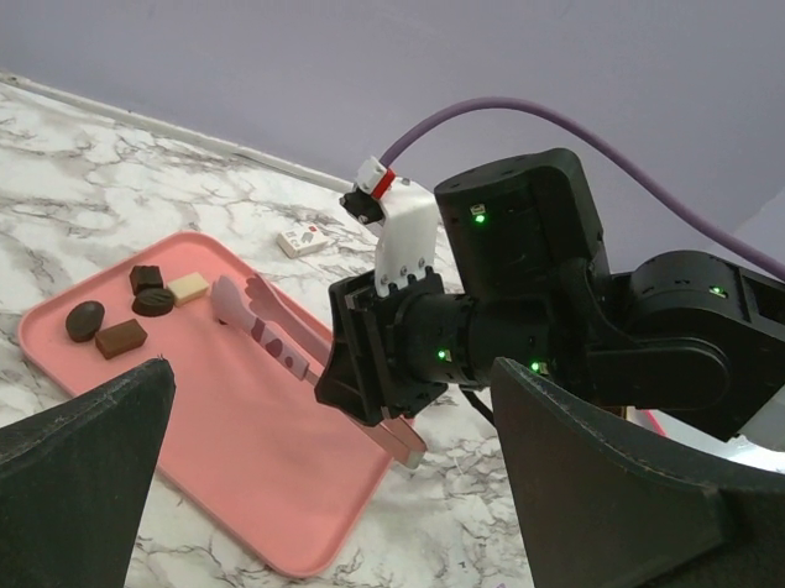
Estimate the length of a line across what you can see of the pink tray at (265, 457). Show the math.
Actual size ~ 31.0 cm
Edge pixels: (96, 275), (363, 508)
Apparent size = sqrt((363 - 96)**2 + (508 - 275)**2) = 354 px
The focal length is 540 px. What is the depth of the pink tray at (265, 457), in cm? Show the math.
Distance from the camera = focal length * actual size / apparent size = 540 * 31.0 / 354 = 47.3 cm
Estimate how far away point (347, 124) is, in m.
0.73
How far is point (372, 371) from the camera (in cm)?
35.3
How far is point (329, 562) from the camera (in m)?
0.40
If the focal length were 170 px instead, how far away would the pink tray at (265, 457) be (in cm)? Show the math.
Distance from the camera = focal length * actual size / apparent size = 170 * 31.0 / 354 = 14.9 cm
